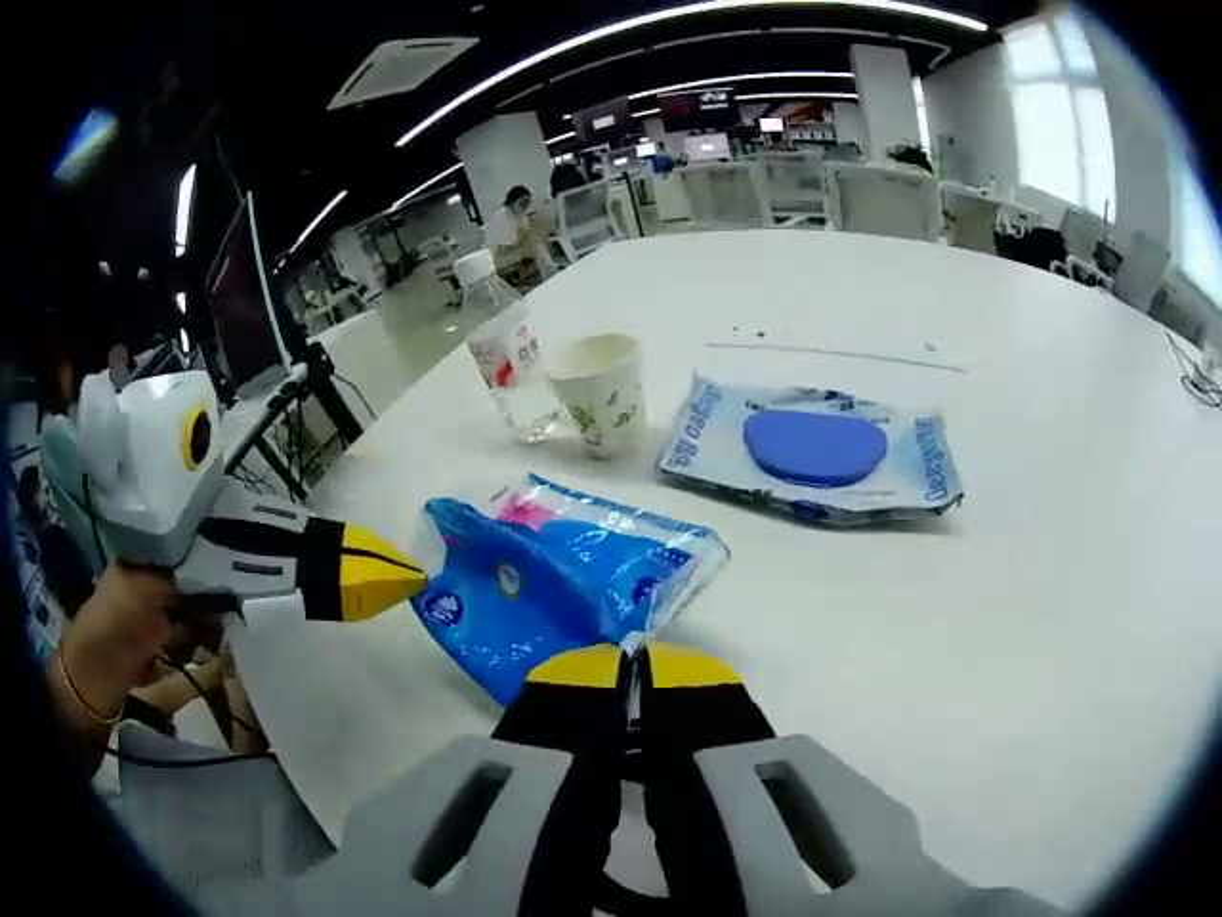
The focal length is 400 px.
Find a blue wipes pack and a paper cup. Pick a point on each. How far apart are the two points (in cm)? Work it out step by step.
Blue wipes pack: at (554, 568), depth ≈ 15.2 cm
Paper cup: at (604, 386), depth ≈ 27.7 cm
Offset in the image plane ≈ 9.6 cm
Depth offset = 27.7 − 15.2 = 12.5 cm
Total distance = √(offset in the image plane² + depth offset²) = √(9.6² + 12.5²) = 15.8 cm
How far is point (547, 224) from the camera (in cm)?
262.9
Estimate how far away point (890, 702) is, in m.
0.143
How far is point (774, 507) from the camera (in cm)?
25.1
